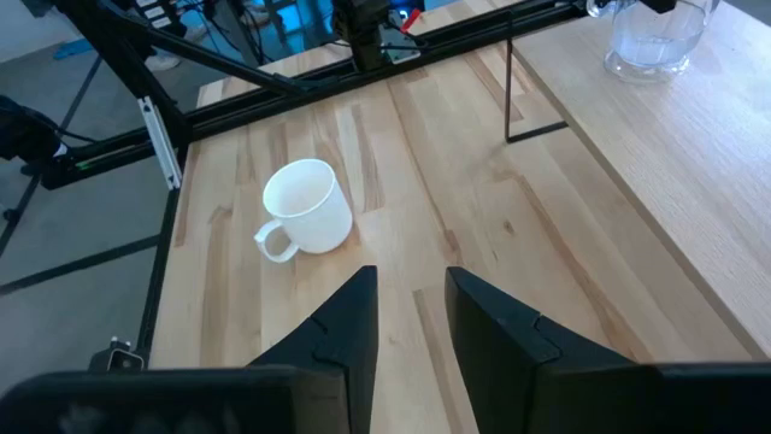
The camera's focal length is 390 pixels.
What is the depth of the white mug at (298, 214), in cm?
46.0
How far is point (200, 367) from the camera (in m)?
0.432
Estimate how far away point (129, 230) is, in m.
1.825
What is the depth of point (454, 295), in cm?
9.8
